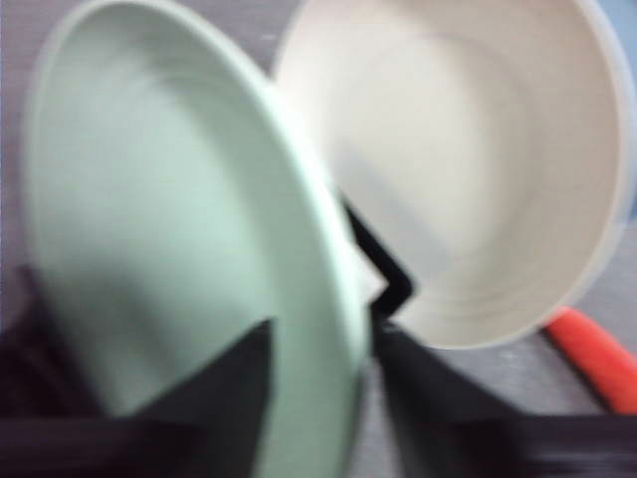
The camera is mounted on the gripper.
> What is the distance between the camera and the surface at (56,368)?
224 mm
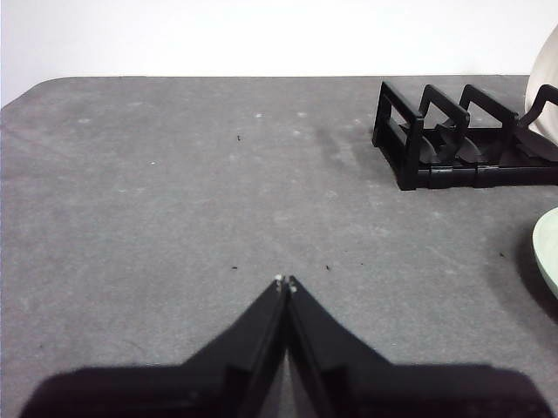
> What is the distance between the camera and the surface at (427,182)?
410 mm
